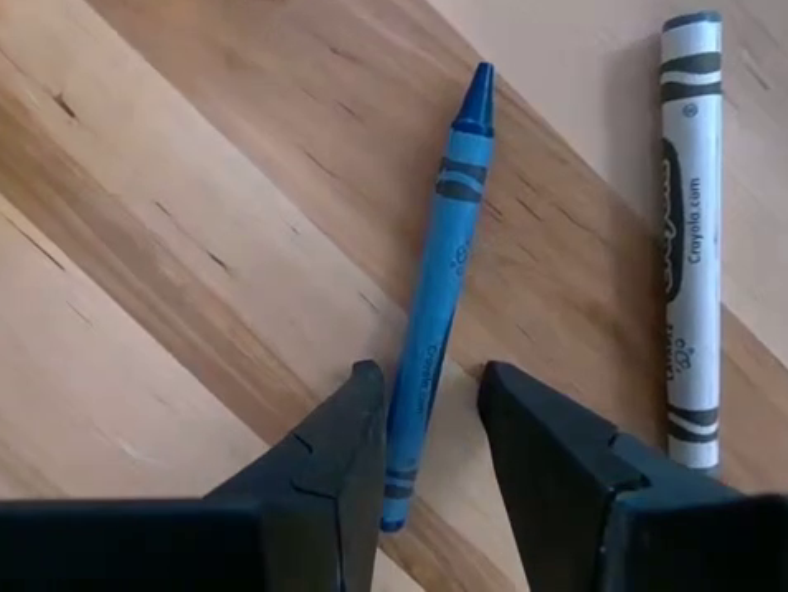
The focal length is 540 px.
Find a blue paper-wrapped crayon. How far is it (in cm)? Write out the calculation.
Pixel: (436, 280)
Endpoints: (382, 529), (487, 63)
Apparent span = √((487 - 382)² + (529 - 63)²) = 478 px
Actual span ≈ 8.6 cm
Depth = focal length · actual span / apparent span = 540 · 8.6 / 478 = 9.7 cm
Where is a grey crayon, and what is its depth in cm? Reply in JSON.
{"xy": [689, 229], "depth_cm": 8.4}
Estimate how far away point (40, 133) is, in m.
0.097
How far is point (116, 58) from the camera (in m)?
0.092
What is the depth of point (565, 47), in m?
0.083
